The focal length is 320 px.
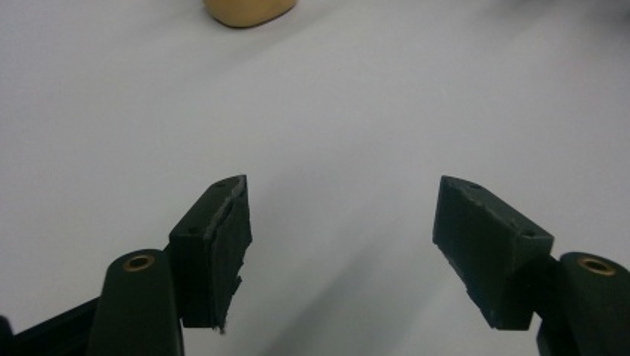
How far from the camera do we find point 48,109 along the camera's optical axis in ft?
0.70

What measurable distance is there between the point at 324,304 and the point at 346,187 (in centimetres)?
6.7

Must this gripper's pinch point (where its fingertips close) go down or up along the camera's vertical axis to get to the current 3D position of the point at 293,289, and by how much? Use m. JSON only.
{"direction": "down", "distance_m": 0.047}

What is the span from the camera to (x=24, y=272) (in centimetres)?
15.7

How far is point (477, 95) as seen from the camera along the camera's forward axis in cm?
23.3

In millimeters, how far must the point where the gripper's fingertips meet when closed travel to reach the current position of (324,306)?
66

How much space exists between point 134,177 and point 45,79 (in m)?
0.12

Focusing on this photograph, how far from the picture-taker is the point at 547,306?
0.07 metres

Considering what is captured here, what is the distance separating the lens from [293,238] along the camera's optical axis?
171 mm

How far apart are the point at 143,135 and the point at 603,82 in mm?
336

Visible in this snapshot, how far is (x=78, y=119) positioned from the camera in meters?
0.21

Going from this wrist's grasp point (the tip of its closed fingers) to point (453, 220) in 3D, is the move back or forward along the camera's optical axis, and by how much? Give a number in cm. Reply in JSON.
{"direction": "back", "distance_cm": 2.2}

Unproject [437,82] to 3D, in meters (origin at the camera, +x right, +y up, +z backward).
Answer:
(0.091, 0.072, -0.239)

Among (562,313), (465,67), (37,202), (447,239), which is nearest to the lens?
(562,313)

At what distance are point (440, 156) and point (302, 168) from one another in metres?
0.09

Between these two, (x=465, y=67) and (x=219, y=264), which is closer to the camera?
(x=219, y=264)

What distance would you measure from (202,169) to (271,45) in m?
0.12

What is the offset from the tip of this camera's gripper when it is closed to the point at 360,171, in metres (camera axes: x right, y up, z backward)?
(0.018, 0.012, -0.081)

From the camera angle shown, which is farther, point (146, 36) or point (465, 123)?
point (146, 36)

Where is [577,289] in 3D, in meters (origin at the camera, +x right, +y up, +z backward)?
(0.048, -0.020, -0.058)

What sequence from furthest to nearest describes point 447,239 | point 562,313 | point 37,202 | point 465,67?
1. point 465,67
2. point 37,202
3. point 447,239
4. point 562,313

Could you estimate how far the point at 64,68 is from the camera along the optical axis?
0.24 metres

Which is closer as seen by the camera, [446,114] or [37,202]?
[37,202]

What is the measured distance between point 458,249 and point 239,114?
16.8 centimetres

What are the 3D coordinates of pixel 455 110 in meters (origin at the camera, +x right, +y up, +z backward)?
(0.098, 0.047, -0.225)

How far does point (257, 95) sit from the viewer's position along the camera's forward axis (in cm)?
22.6

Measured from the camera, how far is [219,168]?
7.59 inches
